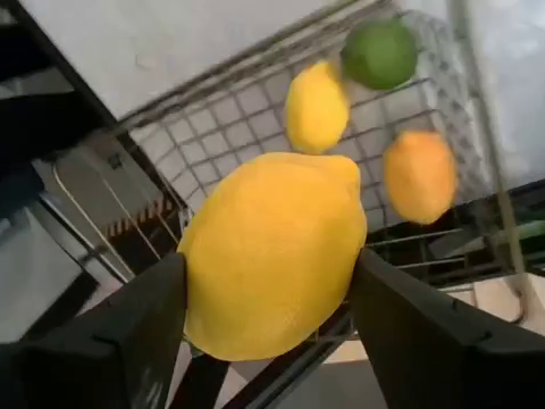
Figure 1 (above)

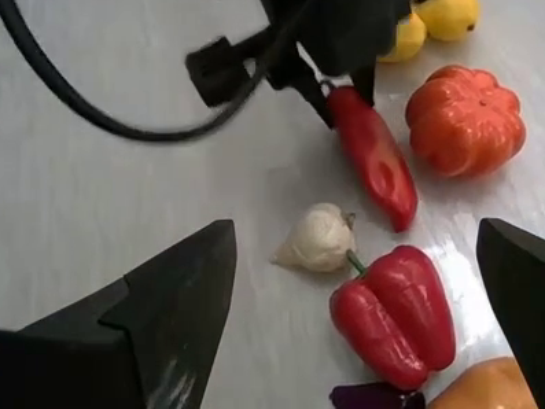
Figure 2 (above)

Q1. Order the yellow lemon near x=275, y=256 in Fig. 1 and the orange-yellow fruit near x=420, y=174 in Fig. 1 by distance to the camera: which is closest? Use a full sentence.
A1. Of the orange-yellow fruit near x=420, y=174 in Fig. 1 and the yellow lemon near x=275, y=256 in Fig. 1, the one nearer the lens is the yellow lemon.

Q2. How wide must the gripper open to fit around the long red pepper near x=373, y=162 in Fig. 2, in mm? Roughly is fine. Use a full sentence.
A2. From the image, the width of the long red pepper near x=373, y=162 in Fig. 2 is estimated at 34 mm.

